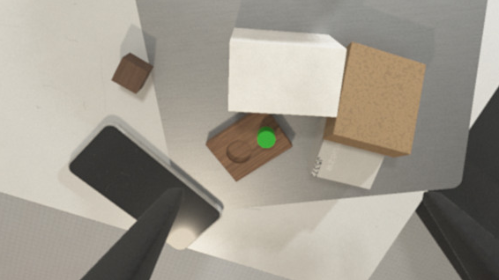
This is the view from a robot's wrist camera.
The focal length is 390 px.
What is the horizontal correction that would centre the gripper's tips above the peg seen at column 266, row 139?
roughly 7.5 cm
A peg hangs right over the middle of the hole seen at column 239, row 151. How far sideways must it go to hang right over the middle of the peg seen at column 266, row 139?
roughly 3.4 cm
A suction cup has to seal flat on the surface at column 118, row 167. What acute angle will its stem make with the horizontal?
roughly 90 degrees
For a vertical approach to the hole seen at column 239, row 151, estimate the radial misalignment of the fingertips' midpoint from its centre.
roughly 9.9 cm
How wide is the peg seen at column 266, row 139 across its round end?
roughly 1.8 cm
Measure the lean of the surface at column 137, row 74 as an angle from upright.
roughly 90 degrees
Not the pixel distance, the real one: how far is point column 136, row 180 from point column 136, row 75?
roughly 11.9 cm
